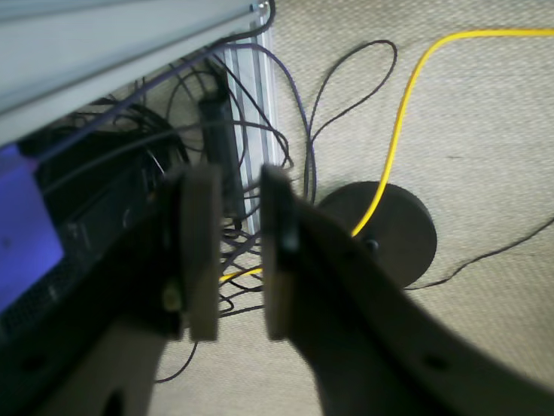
depth from camera for the spot at column 438, row 256
Use centimetres. Reply in plain English.
=> 71.9 cm from the camera.
The spot at column 25, row 213 or the spot at column 126, row 269, which one's closer? Reply in plain English.
=> It's the spot at column 126, row 269.
Depth reading at the spot at column 376, row 130? Use centimetres. Reply in plain English.
=> 62.3 cm, roughly.
